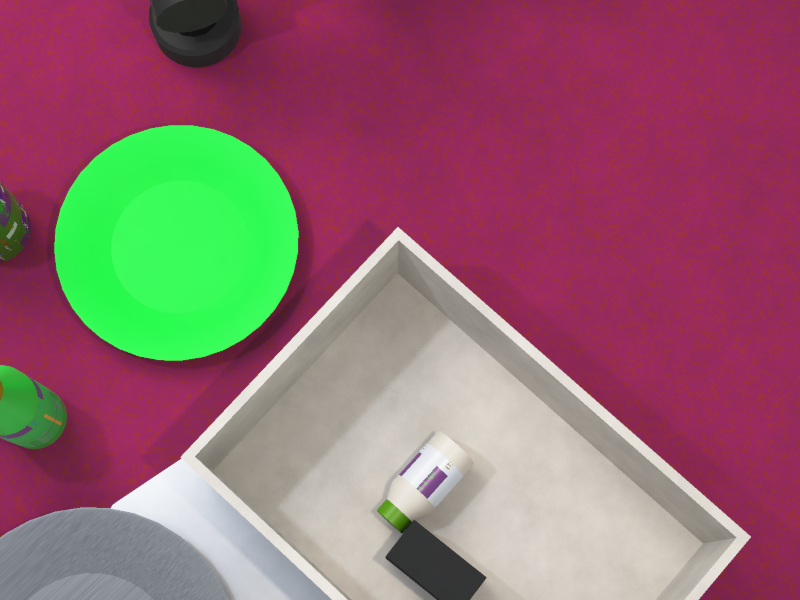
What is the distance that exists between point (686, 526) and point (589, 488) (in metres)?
0.090

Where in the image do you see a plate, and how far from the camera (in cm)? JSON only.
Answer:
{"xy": [176, 242], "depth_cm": 123.7}

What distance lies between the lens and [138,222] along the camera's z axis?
1.241 meters

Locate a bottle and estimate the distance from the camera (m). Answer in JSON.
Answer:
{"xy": [425, 482], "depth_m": 1.148}

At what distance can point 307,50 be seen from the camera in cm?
128.4

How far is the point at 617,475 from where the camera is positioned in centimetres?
119.3

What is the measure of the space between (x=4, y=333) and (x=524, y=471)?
1.601ft

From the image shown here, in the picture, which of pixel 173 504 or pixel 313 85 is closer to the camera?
pixel 173 504

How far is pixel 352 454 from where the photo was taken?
119.5cm

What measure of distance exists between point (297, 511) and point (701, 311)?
410 millimetres

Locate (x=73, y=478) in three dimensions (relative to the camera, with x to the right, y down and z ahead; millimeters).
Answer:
(-291, 159, 1194)

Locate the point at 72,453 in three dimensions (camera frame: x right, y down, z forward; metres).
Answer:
(-0.293, 0.137, 1.198)

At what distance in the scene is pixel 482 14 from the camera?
4.244ft

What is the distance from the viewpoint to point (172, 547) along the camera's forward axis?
45.87 inches

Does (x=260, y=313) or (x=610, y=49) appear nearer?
(x=260, y=313)

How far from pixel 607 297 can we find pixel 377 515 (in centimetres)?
29.0

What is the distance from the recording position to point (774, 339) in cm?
122.6

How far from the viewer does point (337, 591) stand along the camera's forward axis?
1055mm
